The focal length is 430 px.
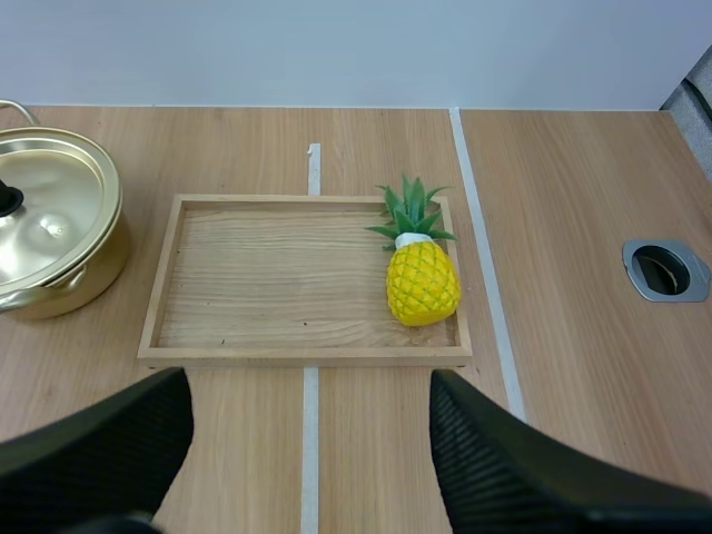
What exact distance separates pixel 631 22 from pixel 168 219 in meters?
0.49

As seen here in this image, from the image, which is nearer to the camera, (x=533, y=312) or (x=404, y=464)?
(x=404, y=464)

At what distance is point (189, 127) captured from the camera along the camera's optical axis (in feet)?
1.58

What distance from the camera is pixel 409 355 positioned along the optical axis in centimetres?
33.9

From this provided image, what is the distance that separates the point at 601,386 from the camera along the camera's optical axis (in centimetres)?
35.7

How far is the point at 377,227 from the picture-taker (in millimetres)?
365

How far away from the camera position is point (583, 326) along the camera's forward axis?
1.257 feet

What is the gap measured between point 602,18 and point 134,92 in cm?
49.8

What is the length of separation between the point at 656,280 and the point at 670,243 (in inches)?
2.04

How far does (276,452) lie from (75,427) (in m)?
0.27

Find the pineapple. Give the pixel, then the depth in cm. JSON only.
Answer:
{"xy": [423, 282], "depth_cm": 32.4}

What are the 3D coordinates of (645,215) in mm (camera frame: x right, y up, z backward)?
(301, 59, -448)

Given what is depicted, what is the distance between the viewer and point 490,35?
1.426 feet

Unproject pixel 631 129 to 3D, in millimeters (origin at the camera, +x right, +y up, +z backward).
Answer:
(325, 169, -509)

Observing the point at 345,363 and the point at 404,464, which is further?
the point at 345,363

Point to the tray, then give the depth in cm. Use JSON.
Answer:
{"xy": [279, 279], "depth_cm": 38.3}

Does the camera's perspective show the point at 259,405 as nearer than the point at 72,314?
Yes

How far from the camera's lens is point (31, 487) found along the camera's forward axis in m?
0.06

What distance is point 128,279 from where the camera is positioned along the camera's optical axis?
38.7 centimetres
